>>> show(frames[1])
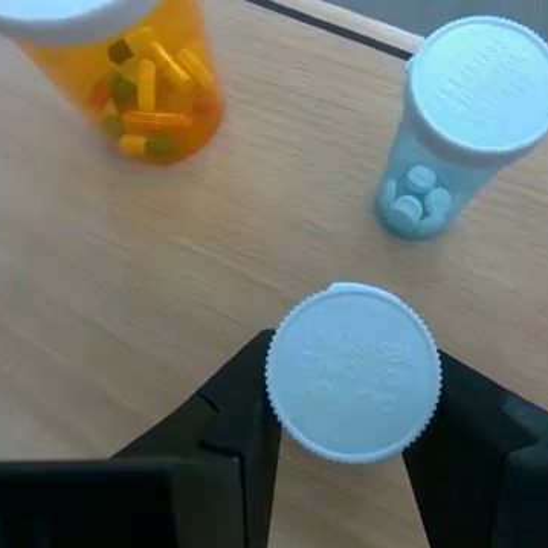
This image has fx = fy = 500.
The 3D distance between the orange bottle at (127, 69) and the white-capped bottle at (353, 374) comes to 7.9 centimeters.
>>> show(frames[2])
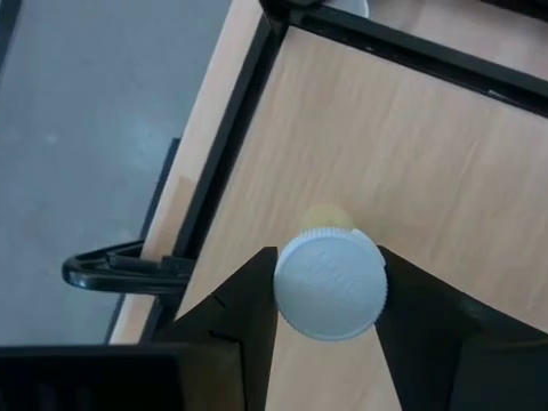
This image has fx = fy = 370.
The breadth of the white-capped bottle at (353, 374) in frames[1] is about 2.6 centimeters.
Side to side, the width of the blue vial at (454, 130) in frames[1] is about 2.3 centimeters.
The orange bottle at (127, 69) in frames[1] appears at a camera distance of 10.5 centimeters.
